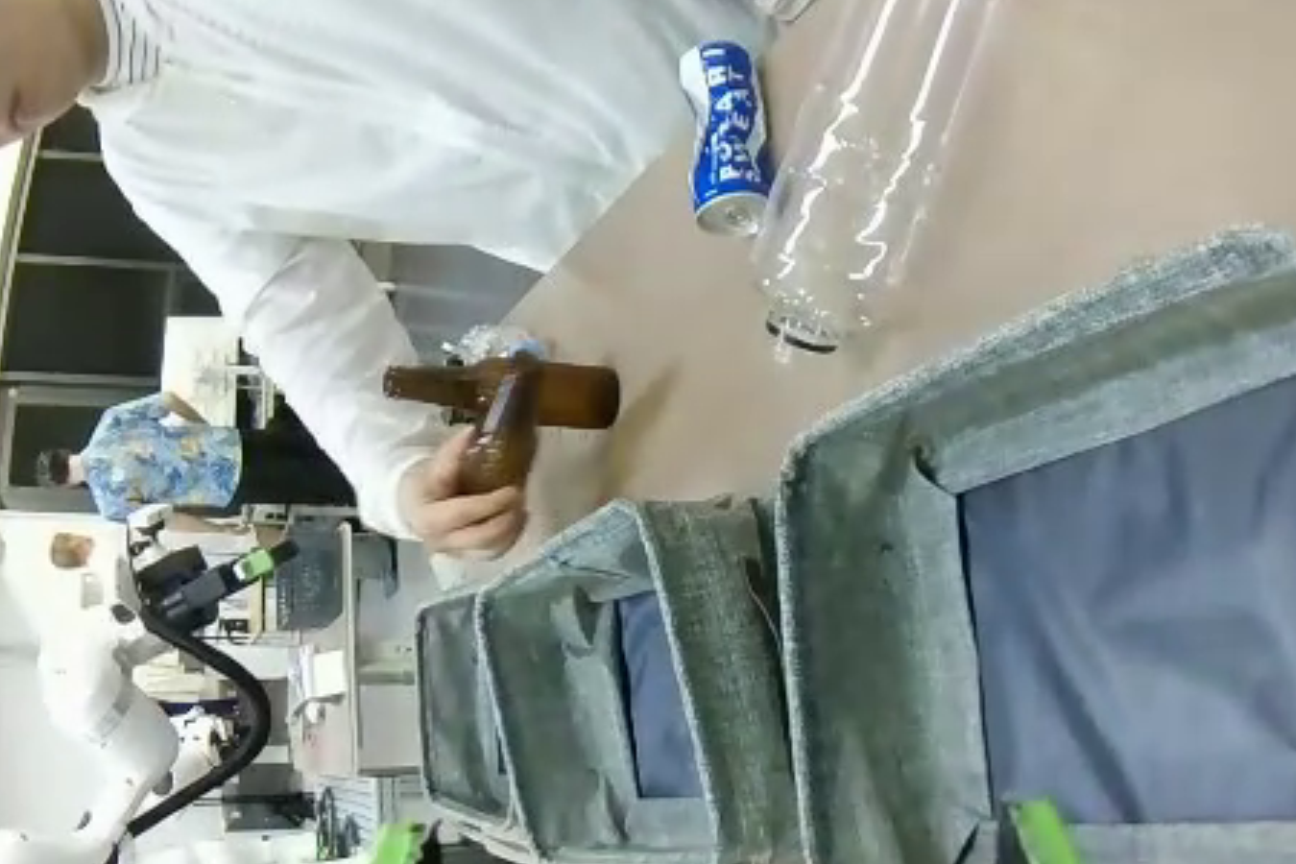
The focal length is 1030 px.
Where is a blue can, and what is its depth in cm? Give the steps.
Pixel: (727, 133)
Edges: (694, 141), (766, 135)
Span in pixels = sqrt((766 - 694)**2 + (141 - 135)**2) = 72 px
Real span ~ 4.7 cm
Distance from the camera = focal length * real span / span in pixels = 1030 * 4.7 / 72 = 67.2 cm
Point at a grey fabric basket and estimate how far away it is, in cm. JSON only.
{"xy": [851, 695], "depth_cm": 49.1}
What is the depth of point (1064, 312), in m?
0.341
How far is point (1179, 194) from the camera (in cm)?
38.3
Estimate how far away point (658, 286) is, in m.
0.795
